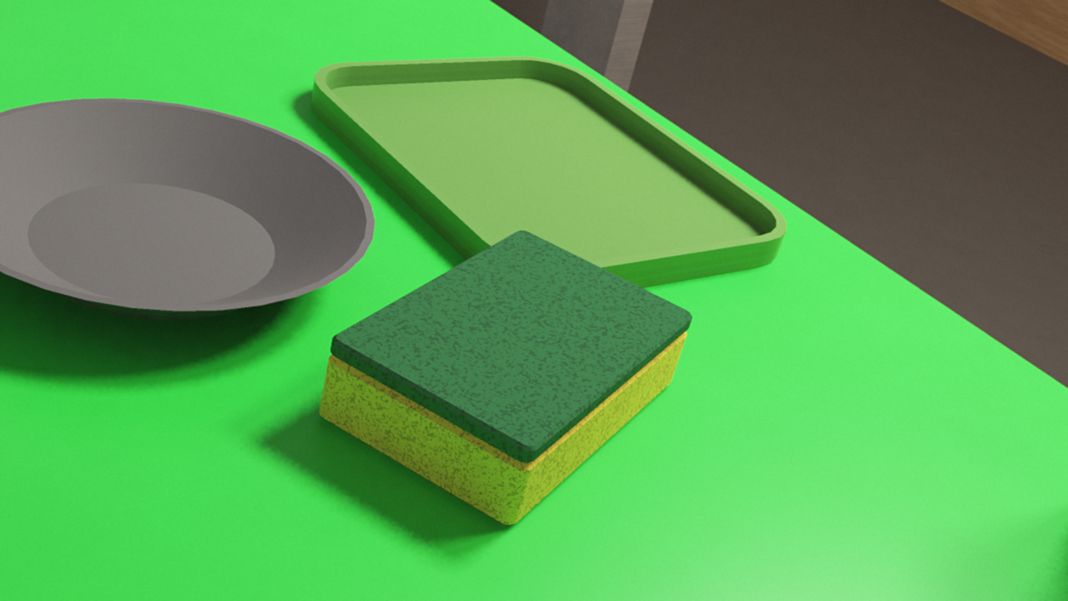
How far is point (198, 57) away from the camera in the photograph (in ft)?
2.015

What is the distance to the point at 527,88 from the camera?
0.666m

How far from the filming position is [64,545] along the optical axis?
335 millimetres

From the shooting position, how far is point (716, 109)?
8.161 feet

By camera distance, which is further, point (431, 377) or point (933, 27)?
point (933, 27)

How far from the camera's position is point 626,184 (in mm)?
594

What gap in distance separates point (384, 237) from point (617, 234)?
0.100 metres

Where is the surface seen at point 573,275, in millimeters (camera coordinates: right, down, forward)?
(14, -8, 454)

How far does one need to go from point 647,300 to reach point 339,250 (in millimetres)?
107

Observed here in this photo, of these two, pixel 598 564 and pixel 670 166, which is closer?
pixel 598 564

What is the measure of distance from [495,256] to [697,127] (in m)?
1.982

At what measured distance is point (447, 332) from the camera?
1.329 ft

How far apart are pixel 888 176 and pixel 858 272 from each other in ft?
6.221

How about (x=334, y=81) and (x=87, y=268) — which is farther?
(x=334, y=81)

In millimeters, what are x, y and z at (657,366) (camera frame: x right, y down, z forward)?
(41, 22, 438)

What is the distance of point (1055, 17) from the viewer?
3338 mm

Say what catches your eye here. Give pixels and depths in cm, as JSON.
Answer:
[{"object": "tray", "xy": [545, 165], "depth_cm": 59.1}, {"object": "sponge", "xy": [504, 371], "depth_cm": 39.4}]

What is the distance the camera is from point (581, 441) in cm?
40.1
